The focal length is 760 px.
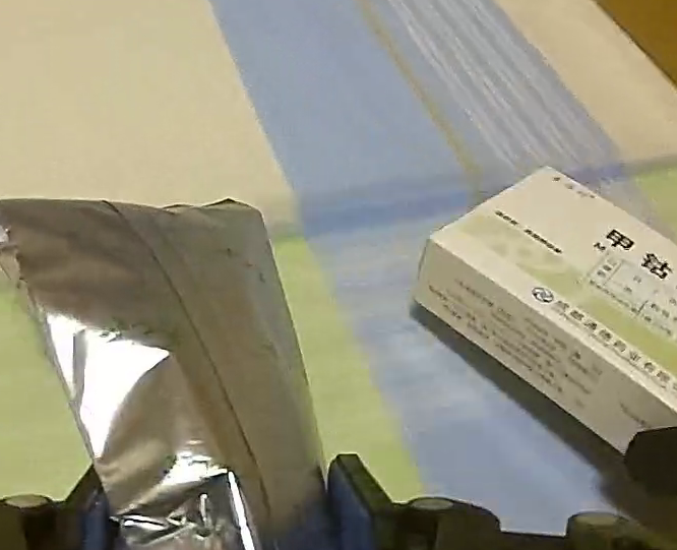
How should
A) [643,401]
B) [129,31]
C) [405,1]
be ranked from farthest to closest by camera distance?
1. [405,1]
2. [129,31]
3. [643,401]

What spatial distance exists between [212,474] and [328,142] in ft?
0.581

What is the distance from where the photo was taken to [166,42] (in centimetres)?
28.8

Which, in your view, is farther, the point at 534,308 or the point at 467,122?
the point at 467,122

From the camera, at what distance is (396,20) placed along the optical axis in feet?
1.073

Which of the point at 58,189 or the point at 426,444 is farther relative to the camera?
the point at 58,189

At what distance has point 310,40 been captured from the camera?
0.305 metres

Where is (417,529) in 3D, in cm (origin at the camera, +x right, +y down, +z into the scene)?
(1.2, 3.6, 10.4)

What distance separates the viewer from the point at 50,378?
190 mm

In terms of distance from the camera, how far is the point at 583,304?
19.4cm

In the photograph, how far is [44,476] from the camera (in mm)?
173

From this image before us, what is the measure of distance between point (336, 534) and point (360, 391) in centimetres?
8.7

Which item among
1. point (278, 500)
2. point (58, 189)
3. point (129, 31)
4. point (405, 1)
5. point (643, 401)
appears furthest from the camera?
point (405, 1)

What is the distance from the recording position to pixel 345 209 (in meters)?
0.249

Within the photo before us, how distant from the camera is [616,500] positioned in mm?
200

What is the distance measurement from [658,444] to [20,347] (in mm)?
171

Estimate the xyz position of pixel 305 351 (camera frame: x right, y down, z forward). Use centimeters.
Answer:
(-0.9, 2.1, 21.2)

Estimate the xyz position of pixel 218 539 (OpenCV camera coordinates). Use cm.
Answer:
(-1.7, 3.9, 10.6)

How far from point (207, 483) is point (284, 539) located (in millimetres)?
16

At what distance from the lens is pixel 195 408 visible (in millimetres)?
112

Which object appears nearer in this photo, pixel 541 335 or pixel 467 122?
pixel 541 335

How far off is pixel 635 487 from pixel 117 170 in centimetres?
19.1
